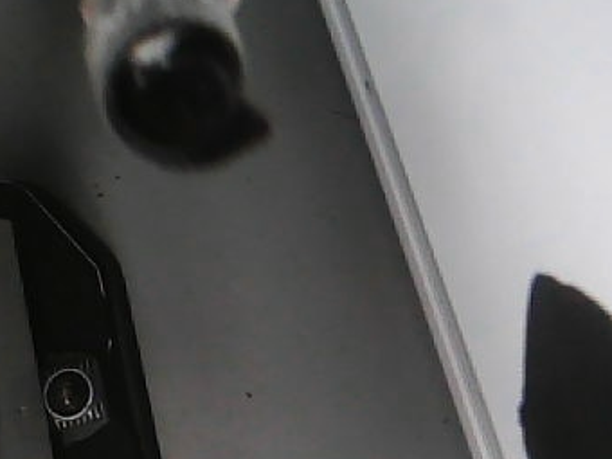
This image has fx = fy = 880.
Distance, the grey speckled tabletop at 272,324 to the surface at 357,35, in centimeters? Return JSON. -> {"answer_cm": 70.0}
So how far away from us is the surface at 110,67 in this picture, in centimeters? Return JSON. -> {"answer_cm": 8.9}
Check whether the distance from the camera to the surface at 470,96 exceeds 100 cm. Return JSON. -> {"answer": false}
